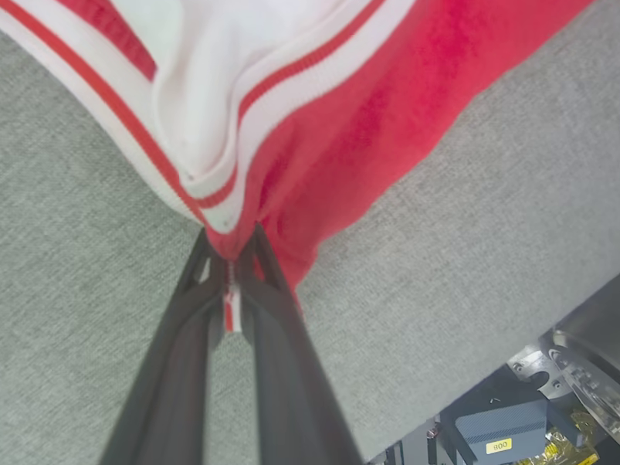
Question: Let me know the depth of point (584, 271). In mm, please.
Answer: 181mm

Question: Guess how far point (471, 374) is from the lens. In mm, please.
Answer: 188mm

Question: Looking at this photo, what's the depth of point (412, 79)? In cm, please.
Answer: 12.0cm

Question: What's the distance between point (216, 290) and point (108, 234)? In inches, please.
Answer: 2.4in

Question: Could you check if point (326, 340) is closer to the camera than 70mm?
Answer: Nope

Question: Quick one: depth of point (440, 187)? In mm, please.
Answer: 143mm

